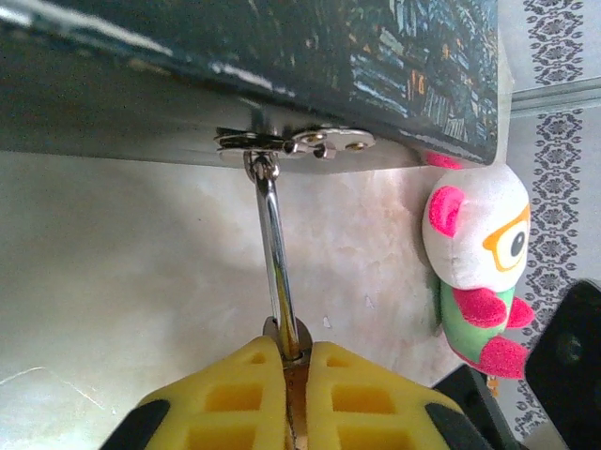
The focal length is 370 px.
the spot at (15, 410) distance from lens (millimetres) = 99
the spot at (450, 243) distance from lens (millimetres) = 281
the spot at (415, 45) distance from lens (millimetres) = 81
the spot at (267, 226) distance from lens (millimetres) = 85
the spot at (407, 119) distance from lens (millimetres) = 79
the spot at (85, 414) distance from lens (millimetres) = 113
